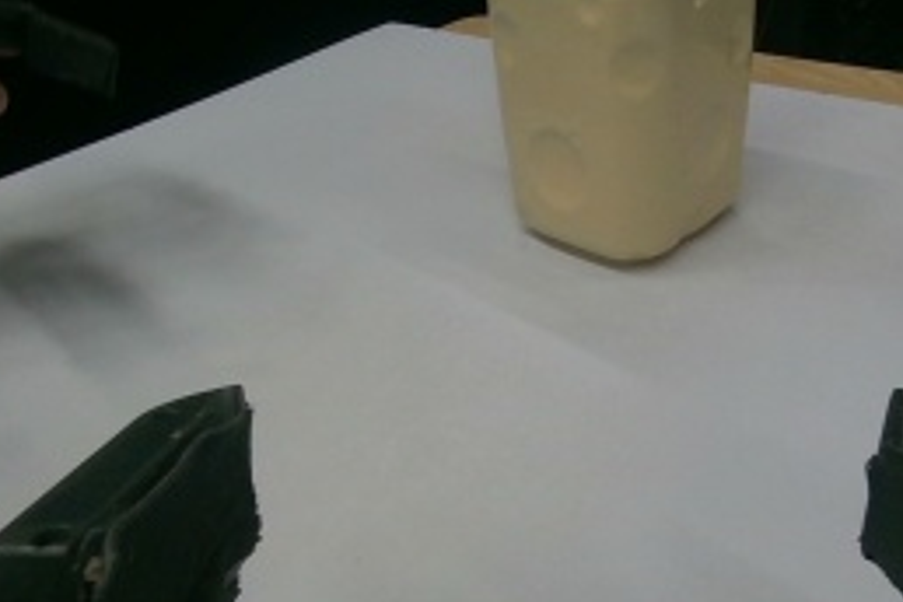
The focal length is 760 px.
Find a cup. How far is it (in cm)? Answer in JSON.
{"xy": [621, 57], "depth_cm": 25.7}
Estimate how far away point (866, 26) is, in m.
1.670
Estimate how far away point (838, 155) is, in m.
0.367
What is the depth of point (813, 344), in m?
0.267
